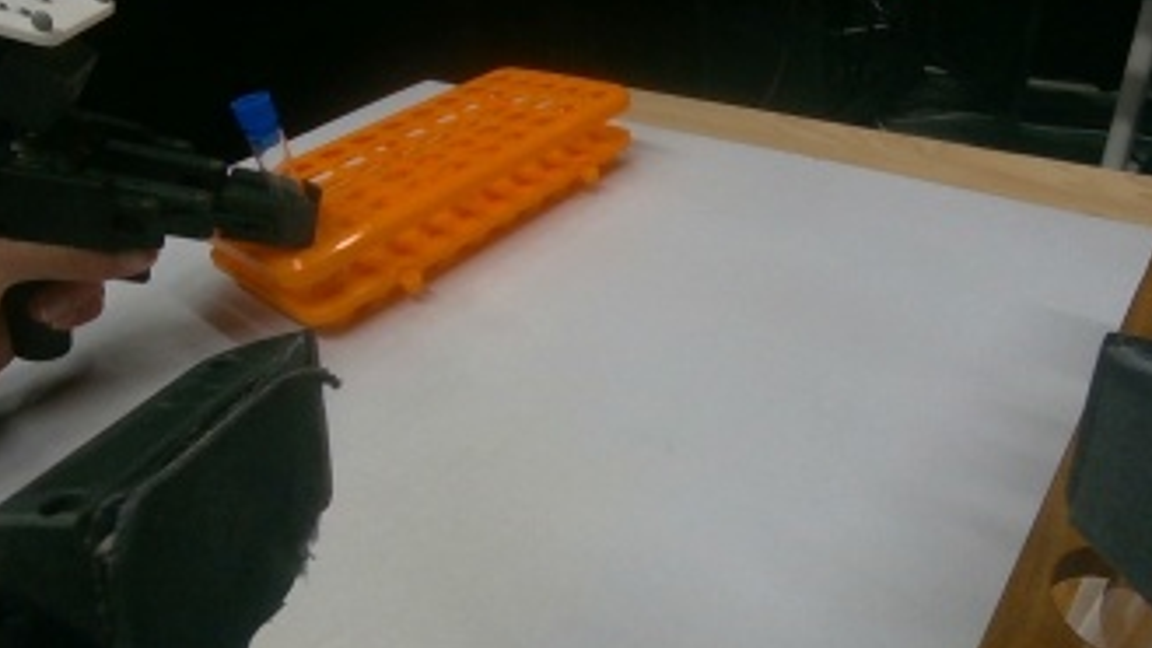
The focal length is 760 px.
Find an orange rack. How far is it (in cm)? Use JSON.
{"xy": [446, 169], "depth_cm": 41.6}
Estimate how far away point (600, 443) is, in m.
0.295
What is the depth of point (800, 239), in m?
0.395
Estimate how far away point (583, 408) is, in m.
0.312
